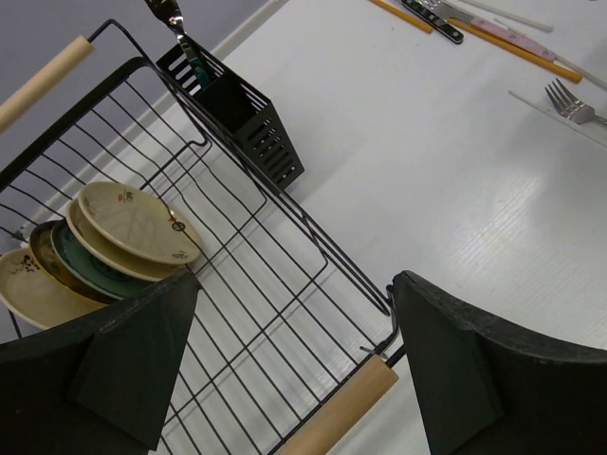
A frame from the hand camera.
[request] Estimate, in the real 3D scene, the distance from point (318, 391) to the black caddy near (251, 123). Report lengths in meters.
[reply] Between point (318, 391) and the black caddy near (251, 123), the distance is 0.277 m.
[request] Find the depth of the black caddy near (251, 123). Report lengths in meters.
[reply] From where the picture was taken, the black caddy near (251, 123) is about 0.329 m away.
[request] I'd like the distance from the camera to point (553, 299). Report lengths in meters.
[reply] Measured from the camera, point (553, 299) is 0.357 m away.
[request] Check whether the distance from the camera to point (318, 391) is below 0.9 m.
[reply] Yes
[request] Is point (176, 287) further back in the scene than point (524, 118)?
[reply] No
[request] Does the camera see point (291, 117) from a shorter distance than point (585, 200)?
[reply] No
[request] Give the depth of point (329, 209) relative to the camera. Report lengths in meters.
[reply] From the viewpoint of this photo, point (329, 209) is 0.458 m away.
